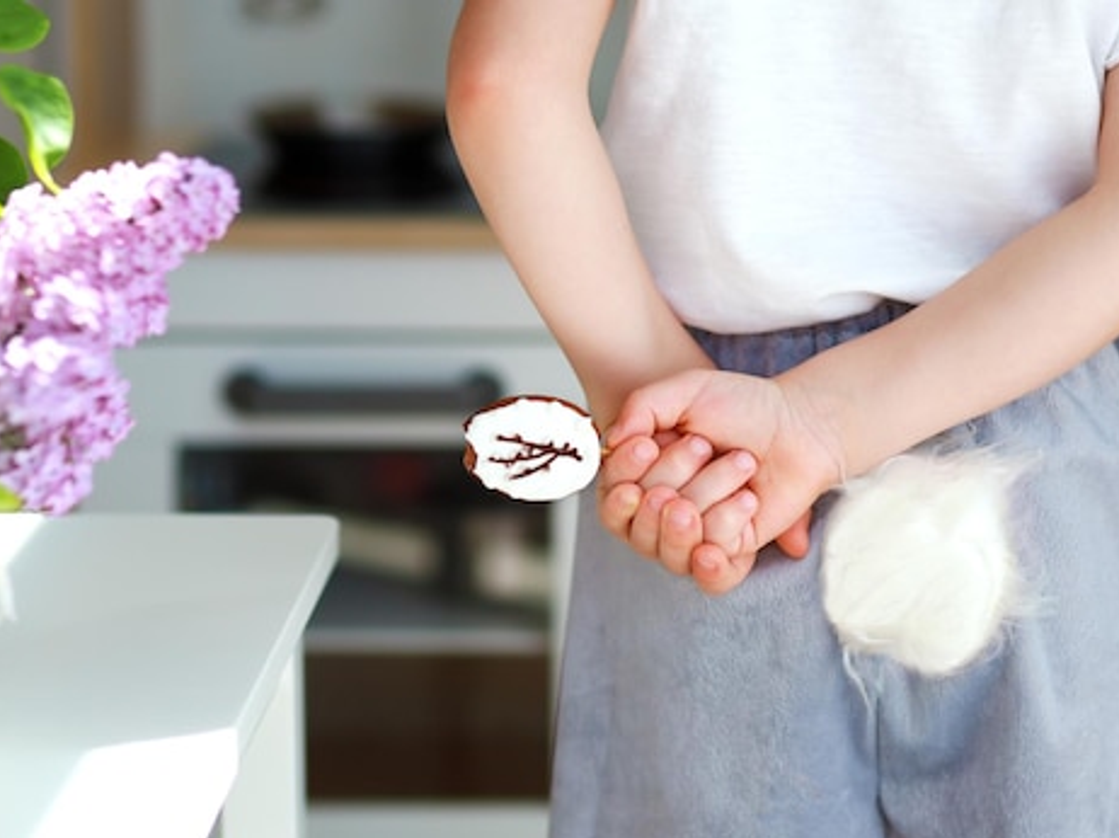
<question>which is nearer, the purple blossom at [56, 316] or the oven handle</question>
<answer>purple blossom</answer>
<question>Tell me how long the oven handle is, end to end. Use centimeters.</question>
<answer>19</answer>
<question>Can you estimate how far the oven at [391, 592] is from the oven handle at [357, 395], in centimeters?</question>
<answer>22</answer>
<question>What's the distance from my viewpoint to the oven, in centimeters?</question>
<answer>277</answer>
